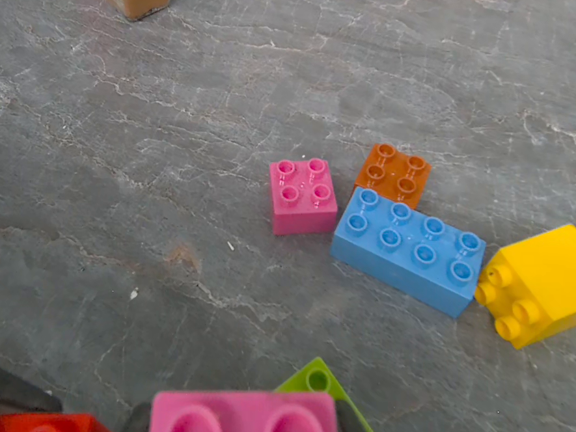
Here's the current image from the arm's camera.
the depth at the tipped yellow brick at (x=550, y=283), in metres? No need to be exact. About 0.19 metres.
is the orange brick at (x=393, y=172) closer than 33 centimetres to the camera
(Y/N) Y.
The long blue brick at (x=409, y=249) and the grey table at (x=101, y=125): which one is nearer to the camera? The long blue brick.
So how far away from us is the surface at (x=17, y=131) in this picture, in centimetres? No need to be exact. About 26 centimetres.
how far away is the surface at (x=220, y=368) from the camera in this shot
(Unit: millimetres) About 195 millimetres.
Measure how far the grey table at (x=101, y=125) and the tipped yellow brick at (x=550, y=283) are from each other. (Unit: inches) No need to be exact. About 10 inches.
